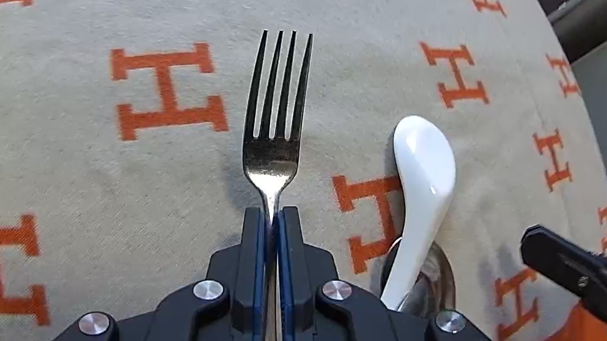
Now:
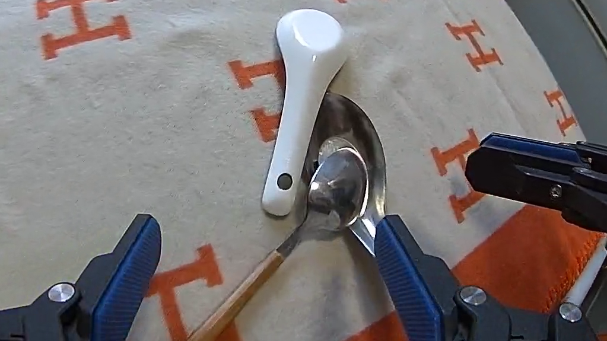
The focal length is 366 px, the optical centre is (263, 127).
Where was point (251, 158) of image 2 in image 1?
hidden
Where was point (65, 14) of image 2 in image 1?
[148, 80]
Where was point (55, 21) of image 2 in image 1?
[135, 87]
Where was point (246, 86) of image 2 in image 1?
[347, 209]
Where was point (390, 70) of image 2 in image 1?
[481, 194]
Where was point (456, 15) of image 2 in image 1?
[543, 124]
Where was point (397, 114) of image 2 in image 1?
[476, 244]
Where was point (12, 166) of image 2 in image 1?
[78, 270]
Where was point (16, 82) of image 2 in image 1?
[83, 164]
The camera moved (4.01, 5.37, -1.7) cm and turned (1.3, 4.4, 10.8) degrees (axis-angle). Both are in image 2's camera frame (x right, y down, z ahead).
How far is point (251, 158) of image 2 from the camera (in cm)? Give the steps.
Match in image 1: hidden, so can't triangulate
Depth by eye ≈ 16.1 cm
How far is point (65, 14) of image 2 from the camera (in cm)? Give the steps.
Match in image 1: (148, 80)
Lens distortion: too large to triangulate
Depth by eye ≈ 16.7 cm
